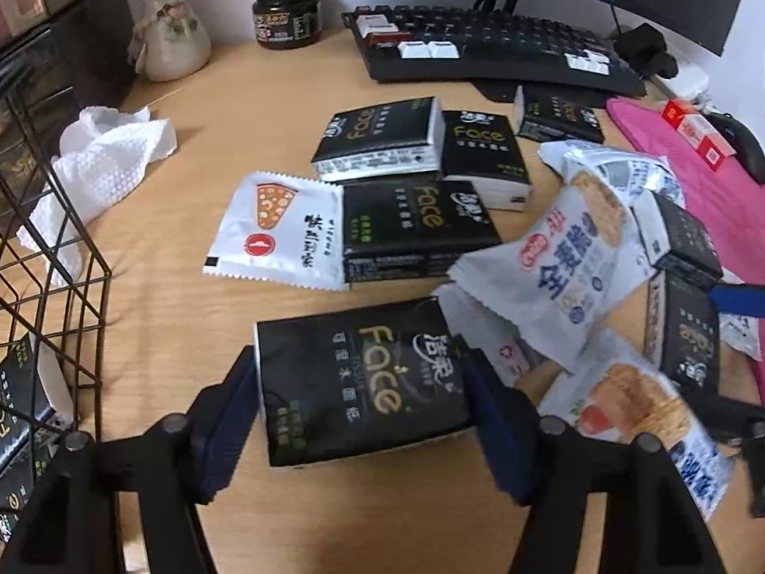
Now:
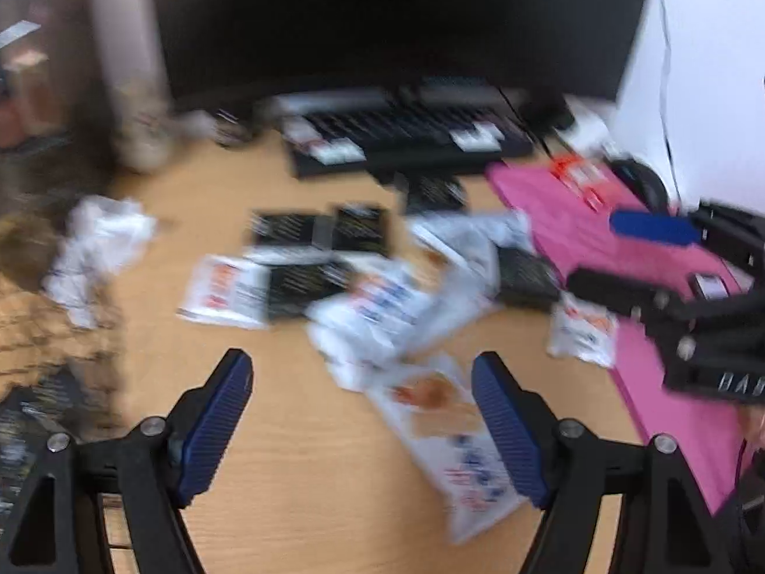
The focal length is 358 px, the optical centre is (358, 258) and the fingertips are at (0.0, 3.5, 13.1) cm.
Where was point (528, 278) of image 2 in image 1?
[694, 243]
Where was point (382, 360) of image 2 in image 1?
[563, 349]
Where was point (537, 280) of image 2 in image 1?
[700, 248]
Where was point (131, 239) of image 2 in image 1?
[138, 155]
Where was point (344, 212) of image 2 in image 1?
[456, 115]
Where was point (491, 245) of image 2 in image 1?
[649, 188]
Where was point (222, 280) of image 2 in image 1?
[272, 209]
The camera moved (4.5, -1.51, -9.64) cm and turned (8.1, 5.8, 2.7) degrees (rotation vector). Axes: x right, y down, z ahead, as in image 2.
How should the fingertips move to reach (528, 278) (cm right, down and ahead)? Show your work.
Match in image 1: (694, 243)
Lens distortion: too large to triangulate
Estimated depth ≈ 25.3 cm
Right of the camera ≈ 13.1 cm
Down from the camera ≈ 1.5 cm
Offset = (right, down, depth) - fingertips = (13.1, 1.5, 25.3) - (0.0, 3.5, 13.1) = (13.1, -2.0, 12.2) cm
Between the fingers? no
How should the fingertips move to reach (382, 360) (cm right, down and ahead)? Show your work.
Match in image 1: (563, 349)
Lens distortion: too large to triangulate
Estimated depth ≈ 20.0 cm
Right of the camera = (x - centre x) · depth / focal length = (382 - 358) · 20.0 / 358 = 1.3 cm
Down from the camera = (y - centre y) · depth / focal length = (360 - 258) · 20.0 / 358 = 5.7 cm
Offset = (right, down, depth) - fingertips = (1.3, 5.7, 20.0) - (0.0, 3.5, 13.1) = (1.3, 2.2, 6.9) cm
Between the fingers? no
